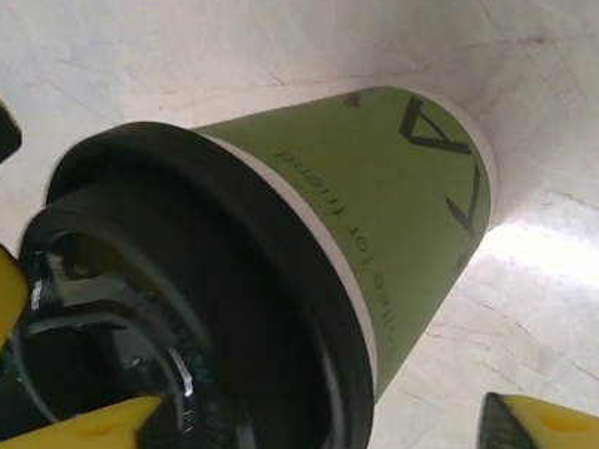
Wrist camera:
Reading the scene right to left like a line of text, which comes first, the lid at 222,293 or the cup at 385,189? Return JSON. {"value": "the cup"}
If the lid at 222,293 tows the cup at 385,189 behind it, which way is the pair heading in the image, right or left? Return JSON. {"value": "left"}
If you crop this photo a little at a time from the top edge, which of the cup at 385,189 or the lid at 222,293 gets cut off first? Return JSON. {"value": "the cup"}
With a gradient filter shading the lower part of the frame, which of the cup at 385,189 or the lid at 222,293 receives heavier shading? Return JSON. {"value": "the lid"}
